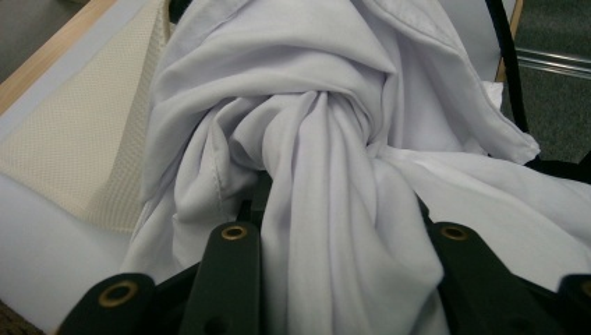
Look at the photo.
What is the distance between point (431, 180) and point (38, 235), measured point to point?
(A) 329 mm (B) 517 mm
A
Checking: how far is point (308, 236) from my camera right now?
(A) 206 mm (B) 121 mm (C) 71 mm (D) 351 mm
C
Distance of point (421, 67) relative to point (332, 137)?
(A) 68 mm (B) 46 mm (C) 31 mm (D) 99 mm
A
Which of point (370, 219) or point (431, 180) is the shorter distance from the camera?
(A) point (370, 219) (B) point (431, 180)
A
How much is the distance from point (308, 236) to point (73, 175)?
(A) 1023 mm (B) 175 mm (C) 315 mm (D) 568 mm
C
Relative to the camera, is point (73, 175) nearer than point (332, 137)?
(A) No (B) Yes
A
